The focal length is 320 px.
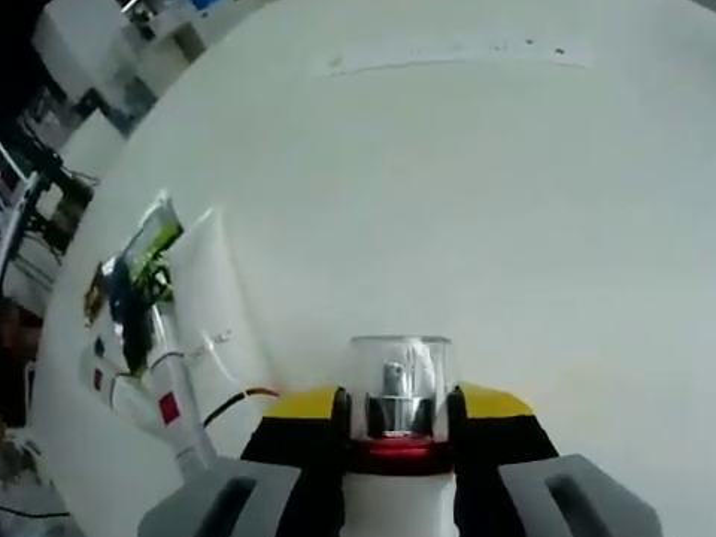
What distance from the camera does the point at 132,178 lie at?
1.190 ft

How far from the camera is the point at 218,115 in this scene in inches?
12.96

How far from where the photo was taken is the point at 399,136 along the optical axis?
7.98 inches

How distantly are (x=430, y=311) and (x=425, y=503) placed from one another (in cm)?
9.0

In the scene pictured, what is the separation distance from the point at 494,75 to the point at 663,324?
220 mm

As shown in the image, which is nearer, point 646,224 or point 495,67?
point 646,224

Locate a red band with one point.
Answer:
(402, 446)

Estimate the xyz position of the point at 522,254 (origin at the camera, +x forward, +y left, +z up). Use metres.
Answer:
(0.140, -0.080, 0.006)

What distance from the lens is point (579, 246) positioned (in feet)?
0.425

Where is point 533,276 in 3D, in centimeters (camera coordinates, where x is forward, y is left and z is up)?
(13.3, -8.2, -0.5)

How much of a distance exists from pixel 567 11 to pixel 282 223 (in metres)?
0.432

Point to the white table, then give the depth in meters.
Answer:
[555,220], 0.140 meters

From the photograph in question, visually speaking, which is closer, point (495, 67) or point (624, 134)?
point (624, 134)

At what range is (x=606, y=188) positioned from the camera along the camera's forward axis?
0.444 feet

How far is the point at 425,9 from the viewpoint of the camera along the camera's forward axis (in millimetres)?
309

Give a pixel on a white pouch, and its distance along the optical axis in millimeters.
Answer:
(212,294), 173 millimeters

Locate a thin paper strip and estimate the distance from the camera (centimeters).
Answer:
[443, 52], 24.1 centimeters

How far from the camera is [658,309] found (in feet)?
0.328

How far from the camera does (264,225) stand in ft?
0.680

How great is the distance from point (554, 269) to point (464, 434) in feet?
0.319

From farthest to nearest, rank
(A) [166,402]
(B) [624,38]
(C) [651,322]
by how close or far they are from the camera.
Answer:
(B) [624,38]
(A) [166,402]
(C) [651,322]
